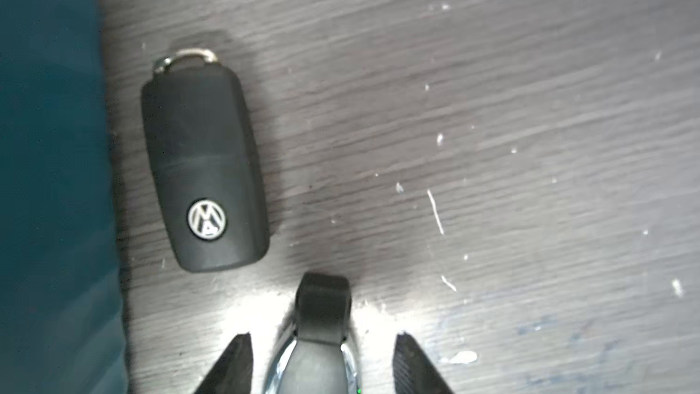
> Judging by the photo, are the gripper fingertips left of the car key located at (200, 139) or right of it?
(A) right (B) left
A
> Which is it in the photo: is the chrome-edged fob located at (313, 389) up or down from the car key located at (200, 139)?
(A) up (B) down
B
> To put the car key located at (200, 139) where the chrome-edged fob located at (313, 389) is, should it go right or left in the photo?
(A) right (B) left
A
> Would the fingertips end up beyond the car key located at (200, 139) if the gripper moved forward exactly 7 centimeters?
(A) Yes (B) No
A
